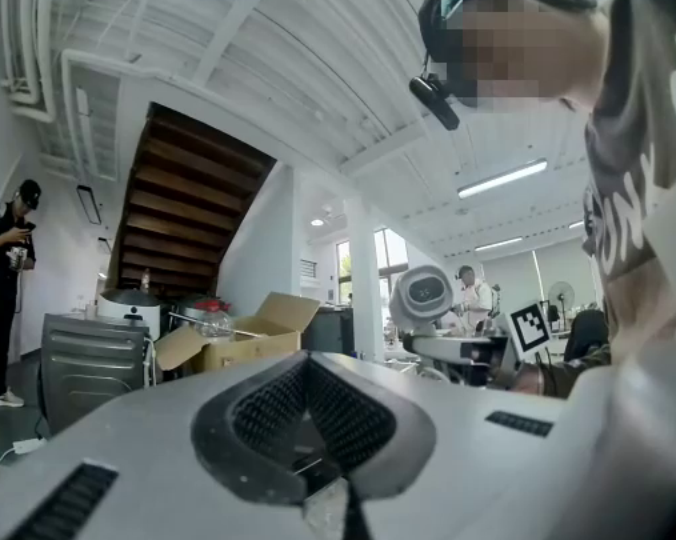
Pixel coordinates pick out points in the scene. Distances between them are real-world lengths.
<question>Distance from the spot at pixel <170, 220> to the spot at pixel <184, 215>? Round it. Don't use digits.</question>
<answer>twenty-five centimetres</answer>
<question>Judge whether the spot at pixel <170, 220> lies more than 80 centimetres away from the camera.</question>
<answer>yes</answer>
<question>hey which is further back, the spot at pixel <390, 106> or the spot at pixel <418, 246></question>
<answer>the spot at pixel <418, 246></answer>
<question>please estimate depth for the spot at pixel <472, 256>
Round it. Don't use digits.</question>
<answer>five hundred fifty-nine centimetres</answer>
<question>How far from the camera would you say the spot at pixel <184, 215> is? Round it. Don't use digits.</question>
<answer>one hundred sixty-eight centimetres</answer>
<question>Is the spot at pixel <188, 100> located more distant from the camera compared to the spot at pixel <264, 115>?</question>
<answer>no</answer>
